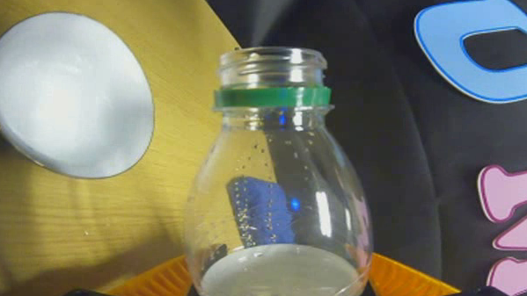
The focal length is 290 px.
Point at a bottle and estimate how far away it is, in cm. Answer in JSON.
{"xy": [276, 212], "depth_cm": 8.3}
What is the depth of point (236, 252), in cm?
8.6
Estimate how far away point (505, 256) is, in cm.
38.0
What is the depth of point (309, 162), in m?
0.085
